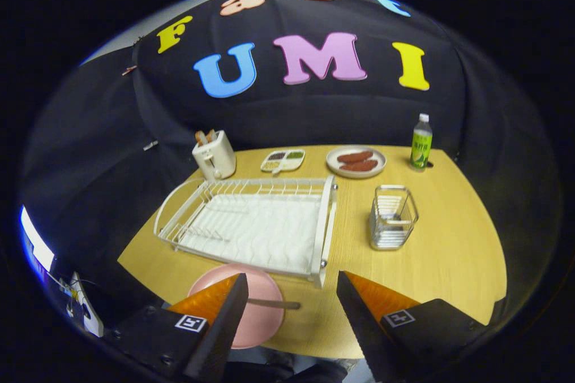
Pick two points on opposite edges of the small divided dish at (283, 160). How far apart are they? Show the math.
True span ≈ 16.3 cm
Edges: (261, 163), (303, 160)
Apparent span = √((303 - 261)² + (163 - 160)²) = 42 px
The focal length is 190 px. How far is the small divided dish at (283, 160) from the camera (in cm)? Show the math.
Distance = focal length · true span / apparent span = 190 · 16.3 / 42 = 73.7 cm
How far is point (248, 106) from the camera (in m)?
0.730
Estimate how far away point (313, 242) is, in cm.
36.7
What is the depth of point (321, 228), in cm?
27.1
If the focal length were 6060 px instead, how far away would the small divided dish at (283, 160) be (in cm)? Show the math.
Distance = focal length · true span / apparent span = 6060 · 16.3 / 42 = 2351.9 cm
